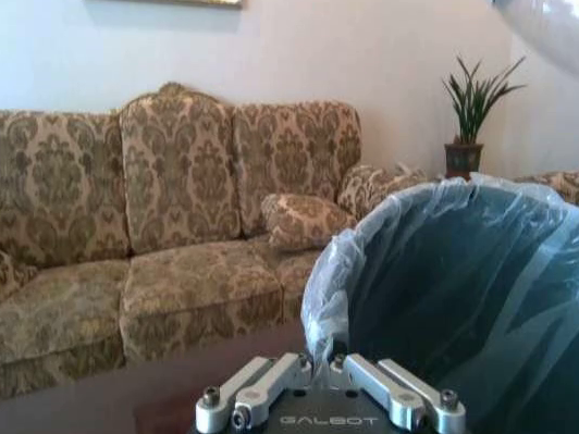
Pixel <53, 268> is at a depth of 5.0 feet.
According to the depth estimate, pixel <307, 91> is 7.4 feet from the camera.
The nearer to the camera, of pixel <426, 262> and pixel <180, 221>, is pixel <426, 262>.
